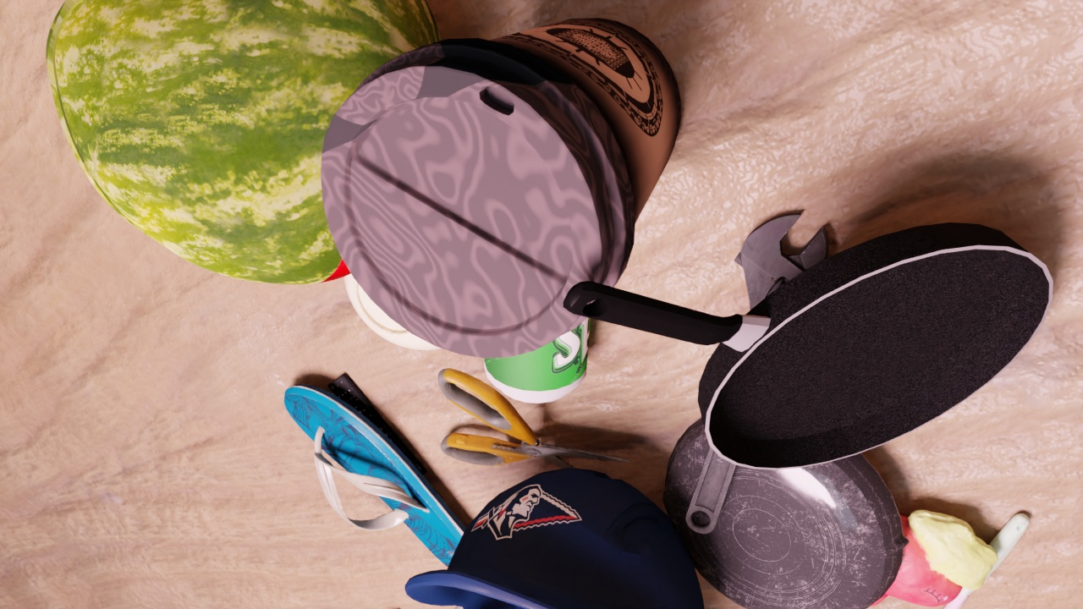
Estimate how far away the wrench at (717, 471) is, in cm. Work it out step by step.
Edges: (820, 229), (695, 532)
Physical size across the line of sight ≈ 25.1 cm
Apparent size = √((820 − 695)² + (532 − 229)²) = 328 px
Focal length ≈ 780 px
Depth = focal length × physical size ÷ apparent size = 780 × 25.1 ÷ 328 = 59.7 cm
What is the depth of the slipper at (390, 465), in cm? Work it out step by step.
Edges: (284, 393), (461, 536)
Physical size across the line of sight ≈ 24.7 cm
Apparent size = √((461 − 284)² + (536 − 393)²) = 228 px
Depth = focal length × physical size ÷ apparent size = 780 × 24.7 ÷ 228 = 84.5 cm
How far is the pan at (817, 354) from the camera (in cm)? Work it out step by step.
Edges: (571, 311), (1006, 234)
Physical size across the line of sight ≈ 26.5 cm
Apparent size = √((1006 − 571)² + (311 − 234)²) = 442 px
Depth = focal length × physical size ÷ apparent size = 780 × 26.5 ÷ 442 = 46.8 cm
